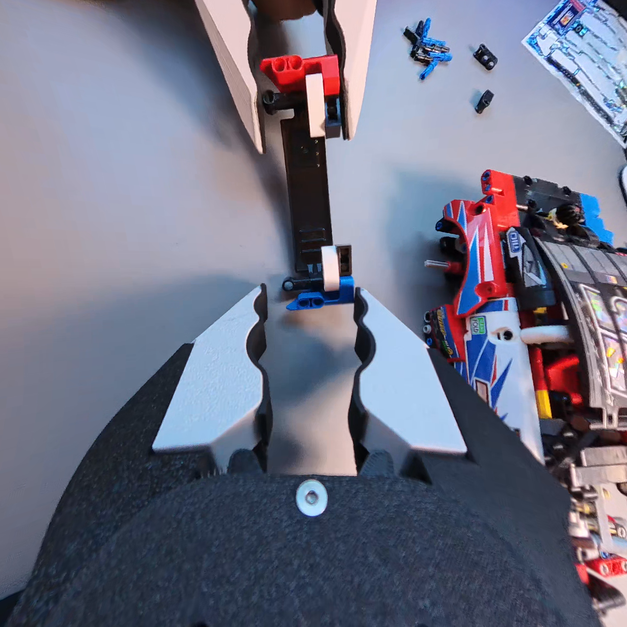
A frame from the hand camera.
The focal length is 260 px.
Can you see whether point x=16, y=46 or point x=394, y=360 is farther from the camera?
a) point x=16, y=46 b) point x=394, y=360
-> a
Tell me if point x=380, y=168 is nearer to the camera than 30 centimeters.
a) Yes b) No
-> a
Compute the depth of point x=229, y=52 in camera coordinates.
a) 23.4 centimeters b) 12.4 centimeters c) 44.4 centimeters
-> b
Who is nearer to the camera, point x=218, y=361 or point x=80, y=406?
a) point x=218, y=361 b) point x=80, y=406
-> a
